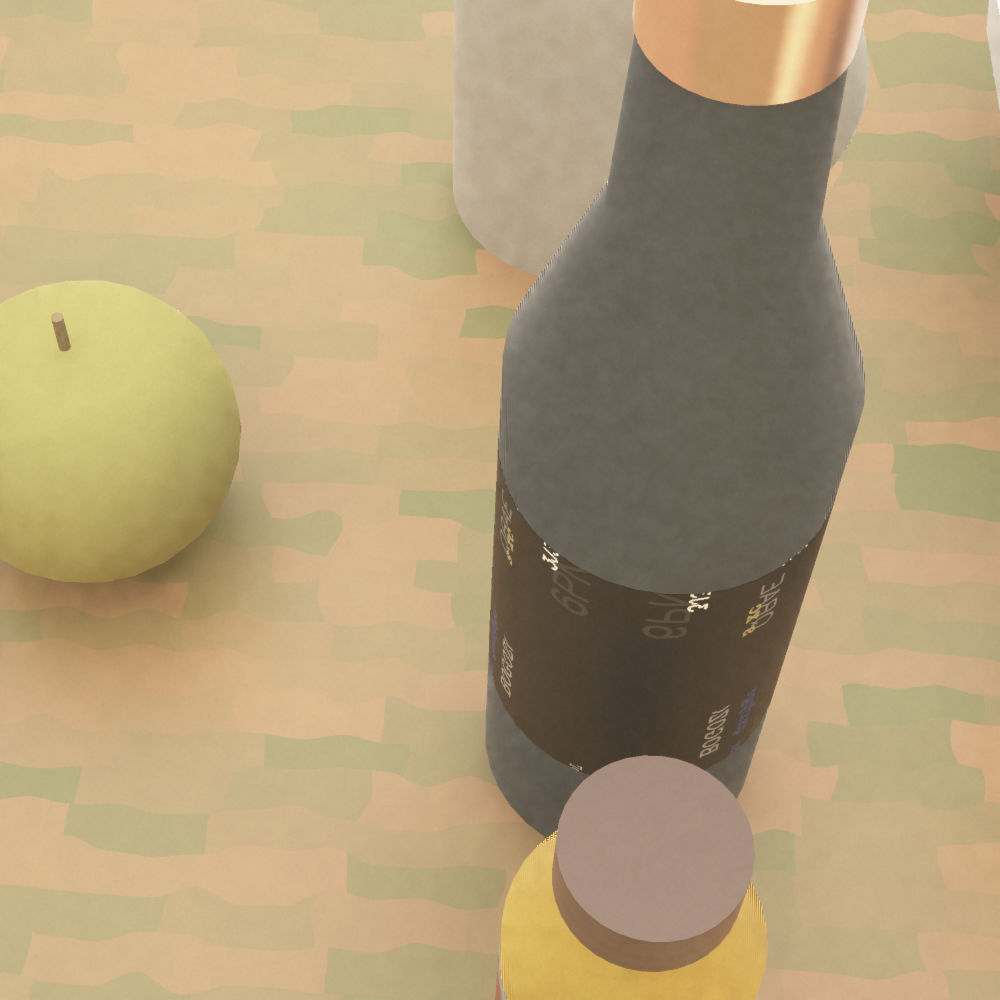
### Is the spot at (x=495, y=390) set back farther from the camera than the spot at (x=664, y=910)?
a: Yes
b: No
a

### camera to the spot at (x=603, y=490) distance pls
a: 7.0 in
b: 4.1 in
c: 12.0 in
c

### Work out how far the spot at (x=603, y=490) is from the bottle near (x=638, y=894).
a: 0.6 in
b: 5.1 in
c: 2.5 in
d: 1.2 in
c

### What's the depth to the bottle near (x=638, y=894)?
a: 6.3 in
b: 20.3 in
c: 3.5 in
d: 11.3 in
d

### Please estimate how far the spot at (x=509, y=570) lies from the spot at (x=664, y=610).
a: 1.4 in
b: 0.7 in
a

